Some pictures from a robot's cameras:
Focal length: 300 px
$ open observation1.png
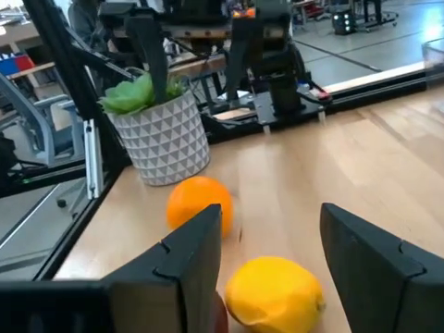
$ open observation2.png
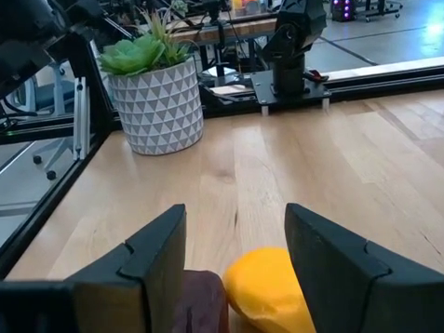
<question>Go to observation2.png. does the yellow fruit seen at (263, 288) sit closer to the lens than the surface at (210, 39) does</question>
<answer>yep</answer>
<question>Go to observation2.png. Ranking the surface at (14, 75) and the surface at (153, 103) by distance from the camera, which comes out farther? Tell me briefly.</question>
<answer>That's the surface at (153, 103).</answer>
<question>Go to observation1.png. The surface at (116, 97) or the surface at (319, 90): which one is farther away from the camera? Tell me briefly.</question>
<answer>The surface at (319, 90) lies farther out.</answer>
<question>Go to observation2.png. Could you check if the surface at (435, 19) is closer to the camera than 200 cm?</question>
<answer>nope</answer>
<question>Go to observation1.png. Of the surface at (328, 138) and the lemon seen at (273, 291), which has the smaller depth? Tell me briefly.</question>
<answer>The lemon seen at (273, 291) is in front.</answer>
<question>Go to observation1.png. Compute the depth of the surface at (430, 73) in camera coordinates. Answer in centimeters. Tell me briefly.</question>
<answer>Looks like 43.8 cm.</answer>
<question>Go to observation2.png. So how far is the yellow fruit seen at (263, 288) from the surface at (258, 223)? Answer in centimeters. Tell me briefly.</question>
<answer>My estimate is 11.4 cm.</answer>
